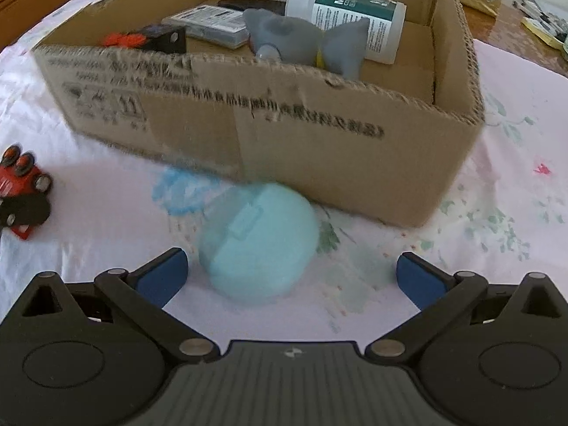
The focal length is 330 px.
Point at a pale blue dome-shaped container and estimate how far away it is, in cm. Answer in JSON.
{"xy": [259, 241], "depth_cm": 13.3}
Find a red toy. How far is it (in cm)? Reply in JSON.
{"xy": [16, 175], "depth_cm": 13.9}
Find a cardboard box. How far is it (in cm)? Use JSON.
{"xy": [380, 147], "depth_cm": 12.0}
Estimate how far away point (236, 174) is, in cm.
16.6
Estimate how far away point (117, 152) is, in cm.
18.8
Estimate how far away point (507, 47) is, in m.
0.308
